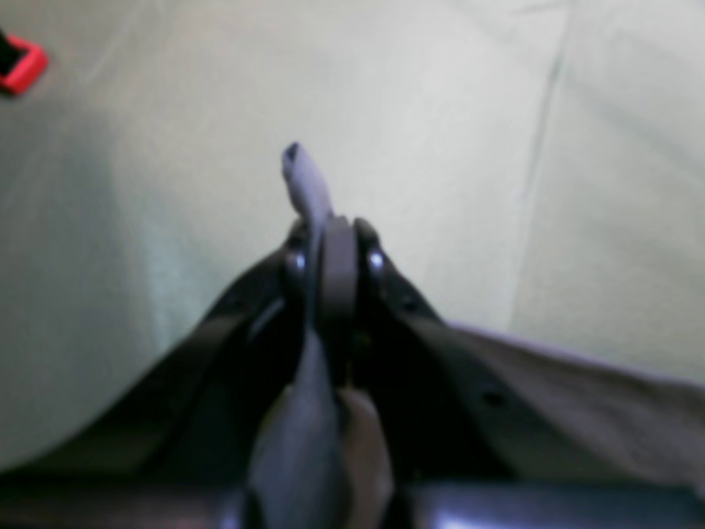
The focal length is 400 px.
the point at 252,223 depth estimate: 19.4 cm
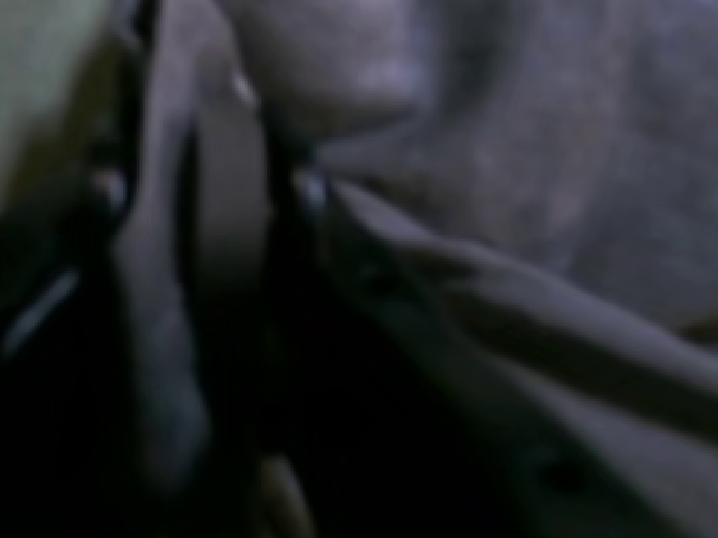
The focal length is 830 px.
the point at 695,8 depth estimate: 14.6 cm
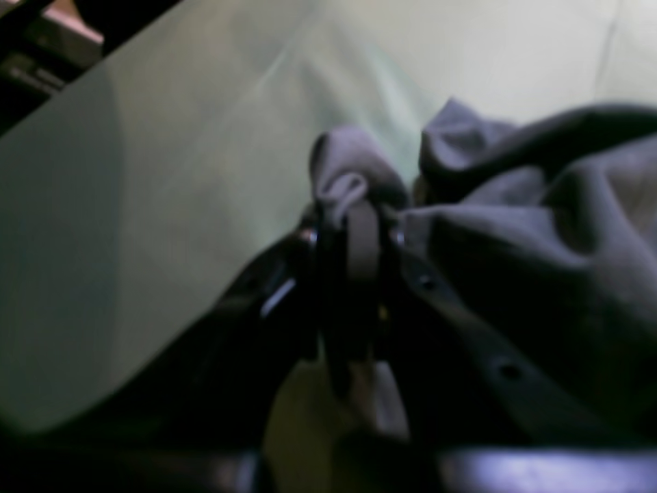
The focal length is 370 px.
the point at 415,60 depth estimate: 31.1 cm
